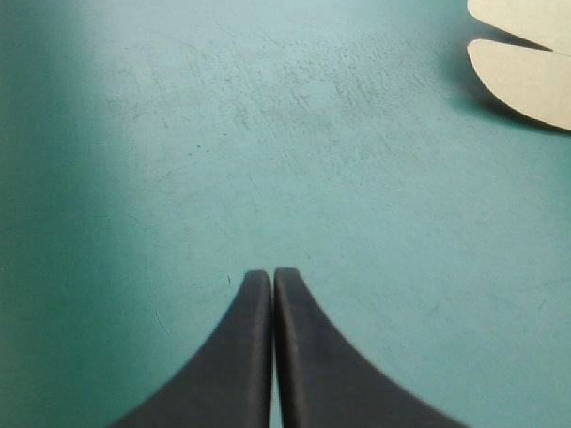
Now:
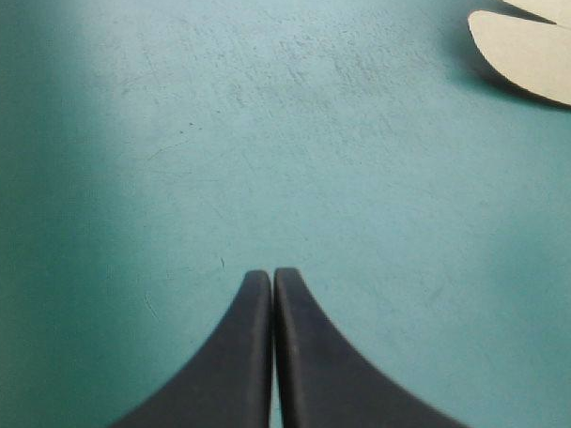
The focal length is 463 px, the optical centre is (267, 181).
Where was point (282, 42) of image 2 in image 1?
[285, 67]
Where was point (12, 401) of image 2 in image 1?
[31, 412]
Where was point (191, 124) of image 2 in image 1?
[198, 146]
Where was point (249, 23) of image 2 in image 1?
[254, 49]
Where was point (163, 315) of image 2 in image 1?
[173, 331]
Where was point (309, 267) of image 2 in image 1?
[311, 285]
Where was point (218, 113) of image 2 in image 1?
[224, 135]
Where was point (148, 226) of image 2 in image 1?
[159, 245]
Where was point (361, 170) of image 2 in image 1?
[361, 190]
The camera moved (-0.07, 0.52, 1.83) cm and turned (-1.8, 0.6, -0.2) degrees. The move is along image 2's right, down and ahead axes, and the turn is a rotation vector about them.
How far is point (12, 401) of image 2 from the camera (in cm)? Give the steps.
Match in image 1: (31, 412)
Lens distortion: small
Without the rotation = (31, 412) rotated by (1.8, -0.6, 0.2) degrees = (28, 394)
Parallax in x = 28 - 12 = 16 px
Pixels from centre = 28 - 267 = -239 px
Depth = (focal length * move right - pixels from centre * move ahead) / parallax = (463 * (-0.07) - (-239) * 1.83) / 16 = (-32.41 - (-437.37)) / 16 = 404.96 / 16 = 25.3 cm
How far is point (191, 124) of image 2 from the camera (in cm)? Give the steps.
Match in image 1: (198, 146)
Lens distortion: small
Without the rotation = (198, 146) rotated by (1.8, -0.6, 0.2) degrees = (193, 131)
Parallax in y = 131 - 124 = 7 px, too small to triangulate
Depth: about 42.1 cm
